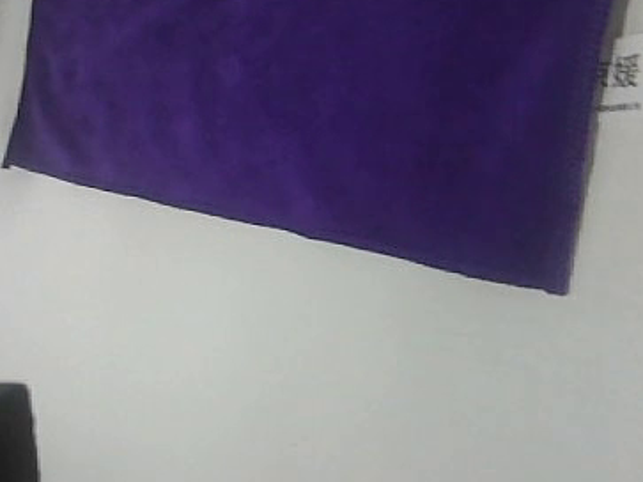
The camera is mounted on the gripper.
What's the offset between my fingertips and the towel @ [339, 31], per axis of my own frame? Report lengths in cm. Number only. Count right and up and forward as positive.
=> (-0.1, 1.7, 23.7)
